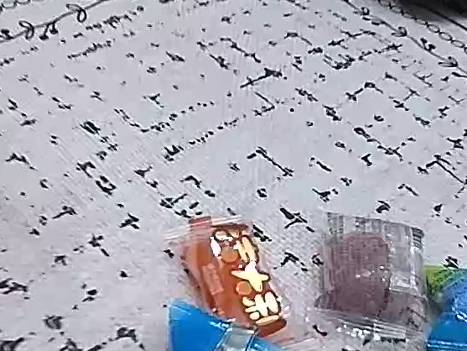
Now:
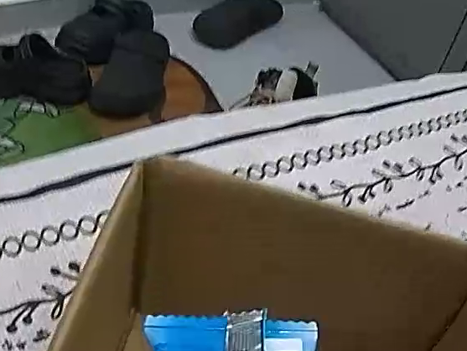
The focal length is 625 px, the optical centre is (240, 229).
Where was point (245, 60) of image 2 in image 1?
hidden
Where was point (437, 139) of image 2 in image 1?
out of view
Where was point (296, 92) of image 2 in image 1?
hidden
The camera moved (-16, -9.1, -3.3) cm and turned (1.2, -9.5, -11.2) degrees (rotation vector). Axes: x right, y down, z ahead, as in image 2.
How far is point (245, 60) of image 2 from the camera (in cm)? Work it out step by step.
In image 1: hidden, so can't triangulate
Estimated depth ≈ 128.5 cm
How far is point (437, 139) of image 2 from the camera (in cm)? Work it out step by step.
In image 1: out of view, so can't triangulate
Estimated depth ≈ 41.9 cm
